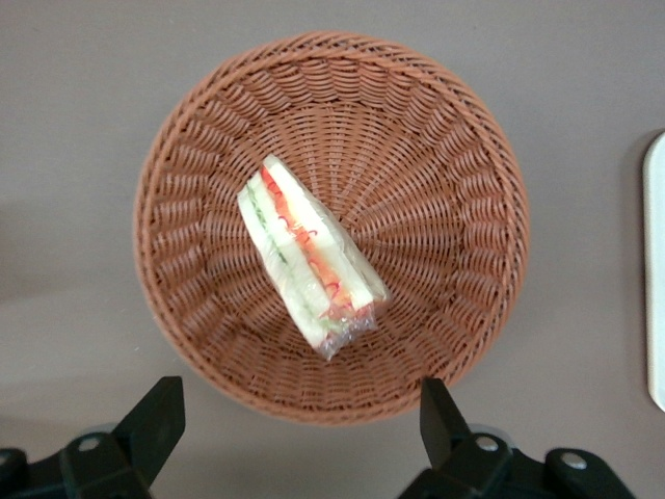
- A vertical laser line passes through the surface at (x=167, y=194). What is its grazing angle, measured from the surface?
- 27°.
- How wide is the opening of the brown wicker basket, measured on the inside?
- 27.6 cm.
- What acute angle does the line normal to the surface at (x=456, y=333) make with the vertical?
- 57°.
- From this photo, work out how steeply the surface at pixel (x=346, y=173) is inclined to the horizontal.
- 3°.
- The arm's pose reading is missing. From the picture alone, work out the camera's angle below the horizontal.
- 80°.
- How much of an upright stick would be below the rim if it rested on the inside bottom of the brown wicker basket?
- 5.1 cm.
